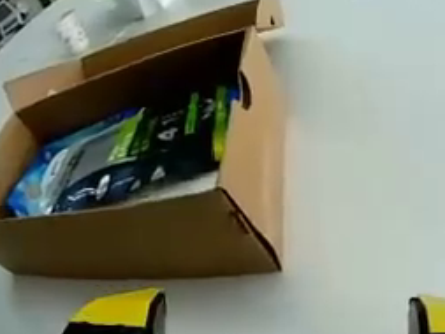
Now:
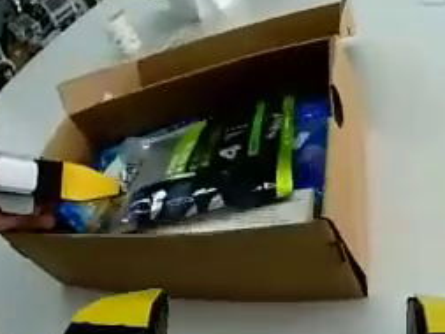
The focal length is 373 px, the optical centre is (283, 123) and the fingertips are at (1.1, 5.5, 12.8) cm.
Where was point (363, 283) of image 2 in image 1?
[274, 257]
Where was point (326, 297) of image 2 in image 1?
[243, 272]
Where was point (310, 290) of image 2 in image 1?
[225, 265]
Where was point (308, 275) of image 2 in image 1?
[216, 247]
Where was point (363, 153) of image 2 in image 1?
[281, 138]
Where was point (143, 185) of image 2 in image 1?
[87, 173]
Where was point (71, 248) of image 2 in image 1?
[11, 234]
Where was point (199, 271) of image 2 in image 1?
[121, 248]
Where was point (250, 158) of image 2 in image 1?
[187, 137]
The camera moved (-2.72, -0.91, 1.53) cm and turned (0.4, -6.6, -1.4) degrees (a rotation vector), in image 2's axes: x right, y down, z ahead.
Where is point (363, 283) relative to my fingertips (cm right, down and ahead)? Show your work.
Match in image 1: (274, 257)
Lens distortion: too large to triangulate
Depth by eye ≈ 19.1 cm
Right of the camera ≈ 4.5 cm
Down from the camera ≈ 8.9 cm
Offset = (right, down, depth) - fingertips = (4.5, 8.9, 19.1) - (1.1, 5.5, 12.8) = (3.4, 3.4, 6.3) cm
Between the fingers? no
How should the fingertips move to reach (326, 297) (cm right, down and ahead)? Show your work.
Match in image 1: (243, 272)
Lens distortion: too large to triangulate
Depth by eye ≈ 20.4 cm
Right of the camera ≈ 2.6 cm
Down from the camera ≈ 10.4 cm
Offset = (right, down, depth) - fingertips = (2.6, 10.4, 20.4) - (1.1, 5.5, 12.8) = (1.5, 4.9, 7.6) cm
Between the fingers? no
